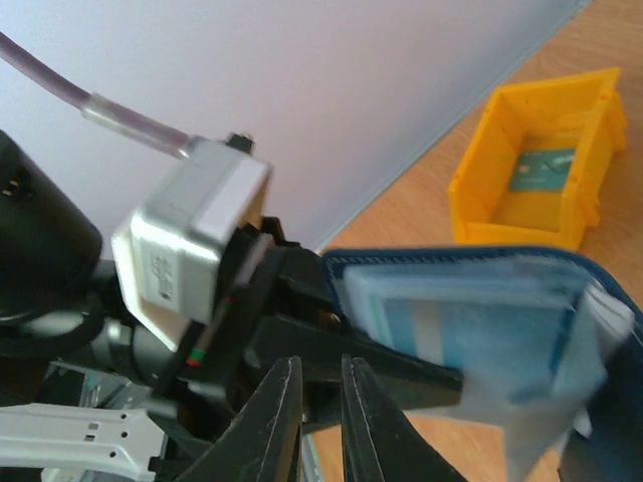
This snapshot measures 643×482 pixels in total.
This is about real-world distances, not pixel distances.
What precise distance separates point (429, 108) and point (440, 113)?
0.023 metres

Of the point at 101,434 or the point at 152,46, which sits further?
the point at 152,46

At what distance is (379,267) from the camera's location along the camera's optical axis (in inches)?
5.01

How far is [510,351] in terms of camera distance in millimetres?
128

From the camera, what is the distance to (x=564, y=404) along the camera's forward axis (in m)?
0.122

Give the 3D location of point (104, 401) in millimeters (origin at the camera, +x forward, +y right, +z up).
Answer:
(889, -486, -371)

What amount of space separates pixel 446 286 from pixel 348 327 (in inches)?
1.81

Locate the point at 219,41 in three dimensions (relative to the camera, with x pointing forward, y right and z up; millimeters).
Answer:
(486, -123, 243)

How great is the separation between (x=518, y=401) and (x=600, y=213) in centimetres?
32.3

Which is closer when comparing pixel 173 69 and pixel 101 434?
pixel 101 434

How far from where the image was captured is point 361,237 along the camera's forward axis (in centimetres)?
59.0

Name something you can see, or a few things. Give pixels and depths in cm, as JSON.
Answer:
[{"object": "bluish credit card", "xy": [471, 331], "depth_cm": 12.8}, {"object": "card holder", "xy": [603, 401], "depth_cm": 10.6}, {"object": "greenish card", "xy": [538, 171], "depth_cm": 44.3}]

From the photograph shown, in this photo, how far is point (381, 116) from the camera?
23.93 inches

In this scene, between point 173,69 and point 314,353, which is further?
point 173,69

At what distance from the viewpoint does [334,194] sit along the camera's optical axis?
2.174ft

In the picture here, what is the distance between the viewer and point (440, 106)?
62.6 cm

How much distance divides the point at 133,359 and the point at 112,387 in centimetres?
87.7

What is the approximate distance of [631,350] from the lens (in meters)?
0.093
